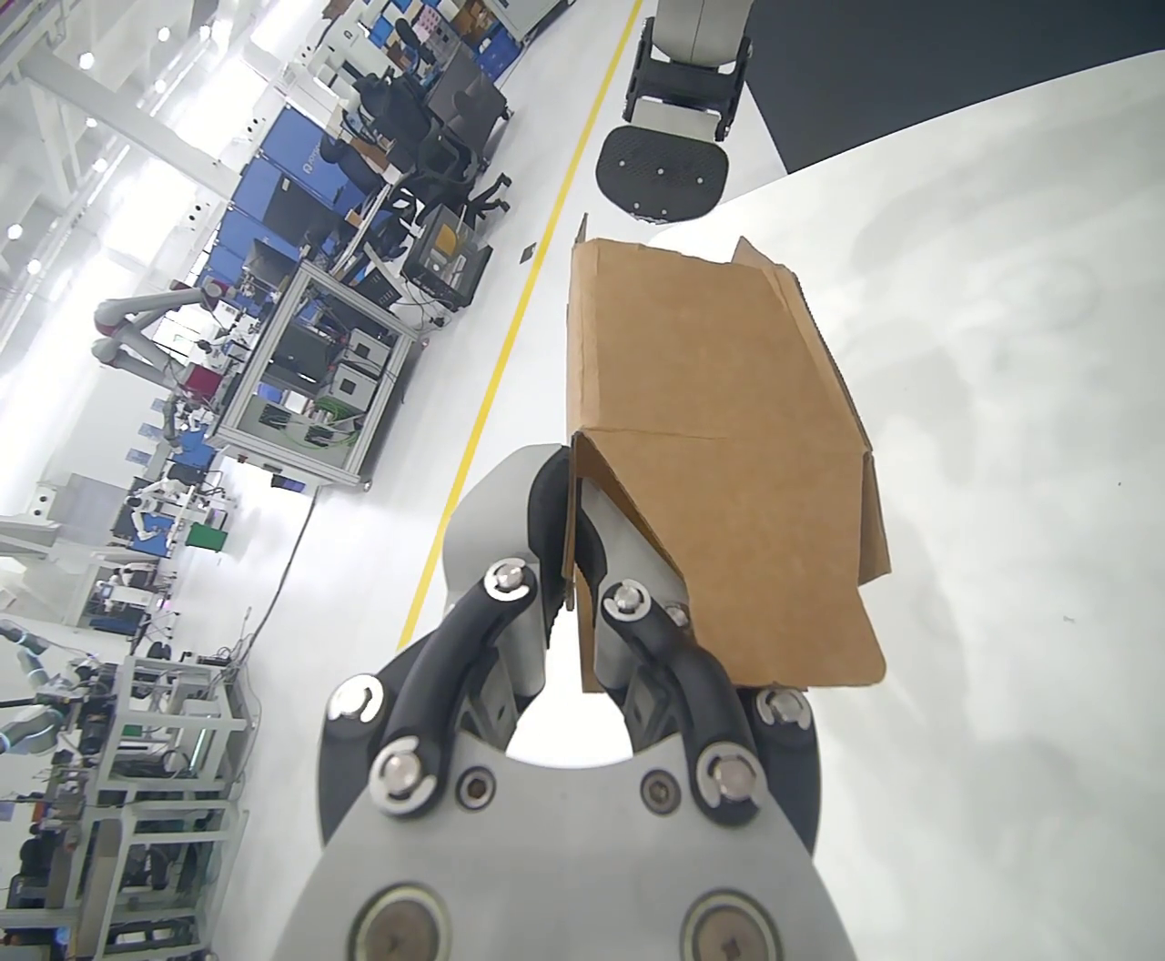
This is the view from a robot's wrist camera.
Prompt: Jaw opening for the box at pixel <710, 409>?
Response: My estimate is 8cm.

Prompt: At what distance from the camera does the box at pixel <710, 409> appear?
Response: 11cm.

